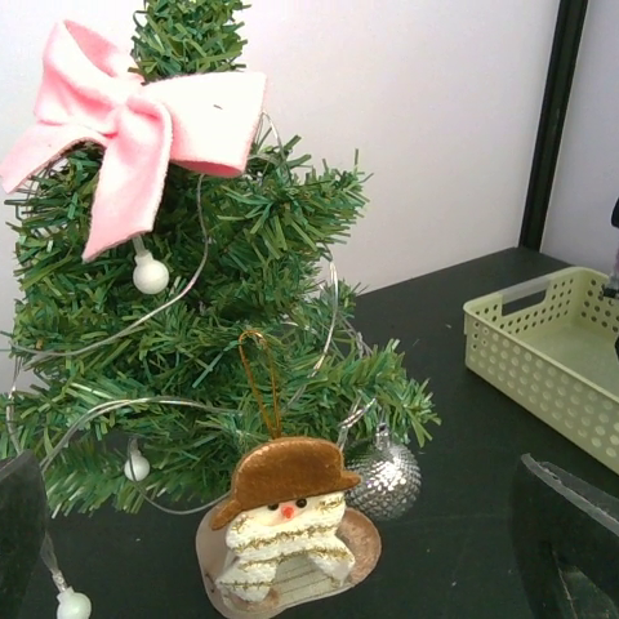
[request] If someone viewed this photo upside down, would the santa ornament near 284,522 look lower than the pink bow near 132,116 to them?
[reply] no
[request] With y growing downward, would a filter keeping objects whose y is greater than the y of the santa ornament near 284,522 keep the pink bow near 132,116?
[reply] no
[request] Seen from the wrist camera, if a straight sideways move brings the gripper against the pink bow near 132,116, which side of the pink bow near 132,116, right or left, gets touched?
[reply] right
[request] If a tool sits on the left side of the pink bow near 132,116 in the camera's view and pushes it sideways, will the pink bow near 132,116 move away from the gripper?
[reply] no
